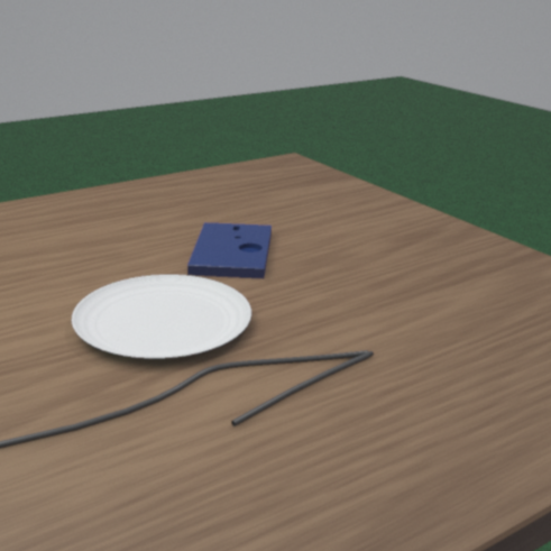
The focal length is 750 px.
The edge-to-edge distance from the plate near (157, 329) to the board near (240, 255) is 22 mm.
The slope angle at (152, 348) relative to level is 4 degrees.
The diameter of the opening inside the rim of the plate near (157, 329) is 138 mm.
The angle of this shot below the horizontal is 25 degrees.
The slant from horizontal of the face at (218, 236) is 0 degrees.
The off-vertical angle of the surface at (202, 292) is 73 degrees.
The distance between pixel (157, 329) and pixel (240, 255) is 144 mm.
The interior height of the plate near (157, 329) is 8 mm.
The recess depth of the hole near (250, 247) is 5 mm.
